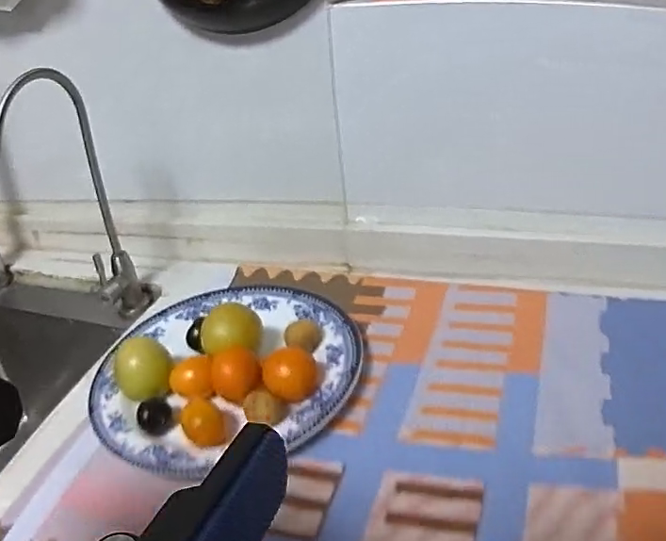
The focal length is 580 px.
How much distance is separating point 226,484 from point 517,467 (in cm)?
27.3

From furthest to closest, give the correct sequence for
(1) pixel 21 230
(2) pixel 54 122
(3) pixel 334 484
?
(1) pixel 21 230 > (2) pixel 54 122 > (3) pixel 334 484

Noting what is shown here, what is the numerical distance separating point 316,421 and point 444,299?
17.8 centimetres

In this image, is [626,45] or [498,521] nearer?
[498,521]

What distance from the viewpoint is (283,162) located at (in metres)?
0.556

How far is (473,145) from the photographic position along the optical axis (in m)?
0.479

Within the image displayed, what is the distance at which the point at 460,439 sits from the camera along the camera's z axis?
0.351 meters

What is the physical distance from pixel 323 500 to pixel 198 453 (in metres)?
0.092

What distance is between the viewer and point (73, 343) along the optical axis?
1.828ft

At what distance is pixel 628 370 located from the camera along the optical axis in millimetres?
374

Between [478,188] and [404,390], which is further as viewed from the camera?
[478,188]

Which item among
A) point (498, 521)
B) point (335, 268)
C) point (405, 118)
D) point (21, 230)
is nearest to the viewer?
point (498, 521)

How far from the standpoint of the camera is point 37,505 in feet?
1.138

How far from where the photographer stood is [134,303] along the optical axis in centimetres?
58.7

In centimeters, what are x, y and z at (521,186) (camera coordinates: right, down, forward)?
(16.2, -7.4, 48.1)

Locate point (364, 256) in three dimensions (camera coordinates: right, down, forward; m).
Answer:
(0.030, -0.013, 0.556)

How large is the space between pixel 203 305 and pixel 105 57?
11.64 inches

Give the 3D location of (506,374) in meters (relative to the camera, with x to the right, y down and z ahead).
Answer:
(0.122, 0.075, 0.397)

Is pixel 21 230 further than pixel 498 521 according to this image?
Yes

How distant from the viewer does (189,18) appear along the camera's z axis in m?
0.495

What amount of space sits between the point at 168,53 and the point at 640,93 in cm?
44.3

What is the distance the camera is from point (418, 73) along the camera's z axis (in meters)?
0.465

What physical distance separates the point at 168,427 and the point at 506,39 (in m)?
0.391
